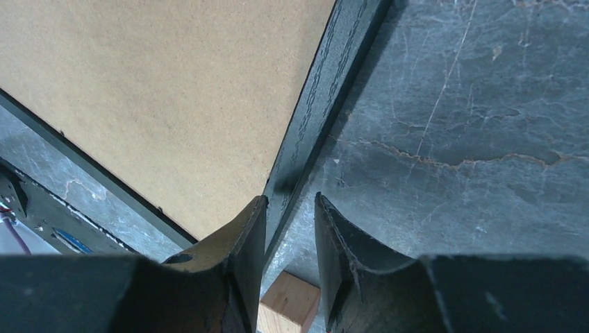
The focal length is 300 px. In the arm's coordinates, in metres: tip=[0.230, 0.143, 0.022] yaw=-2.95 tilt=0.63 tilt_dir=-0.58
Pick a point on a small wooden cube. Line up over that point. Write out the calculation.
Small wooden cube: pixel (289, 303)
Spot straight below the gripper: (298, 192)
Gap right in the image ≈ -0.001 m
Gap up in the image ≈ -0.074 m
Image right, in the arm's axes = (cos(yaw), sin(yaw)) = (cos(-2.95), sin(-2.95)) = (-0.982, -0.190)
Image up, in the arm's axes = (-sin(yaw), cos(yaw)) = (0.190, -0.982)
Move = gap right × image right + gap up × image up = -0.001 × (-0.982, -0.190) + (-0.074) × (0.190, -0.982) = (-0.013, 0.073) m
Target = tip + move = (0.230, 0.143) + (-0.013, 0.073) = (0.217, 0.216) m
Length of the move = √((-0.013)² + 0.073²) = 0.074 m
Lined up before moving (within 0.02 m)? 0.074 ≥ 0.02, so no
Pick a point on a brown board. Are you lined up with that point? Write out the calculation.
Brown board: pixel (164, 80)
Spot straight below the gripper: (298, 192)
Gap right in the image ≈ -0.082 m
Gap up in the image ≈ 0.051 m
Image right, in the arm's axes = (cos(yaw), sin(yaw)) = (cos(-2.95), sin(-2.95)) = (-0.982, -0.190)
Image up, in the arm's axes = (-sin(yaw), cos(yaw)) = (0.190, -0.982)
Move = gap right × image right + gap up × image up = -0.082 × (-0.982, -0.190) + 0.051 × (0.190, -0.982) = (0.090, -0.035) m
Target = tip + move = (0.230, 0.143) + (0.090, -0.035) = (0.320, 0.108) m
Length of the move = √(0.090² + (-0.035)²) = 0.097 m
Lined up (within 0.02 m)? 0.097 ≥ 0.02, so no
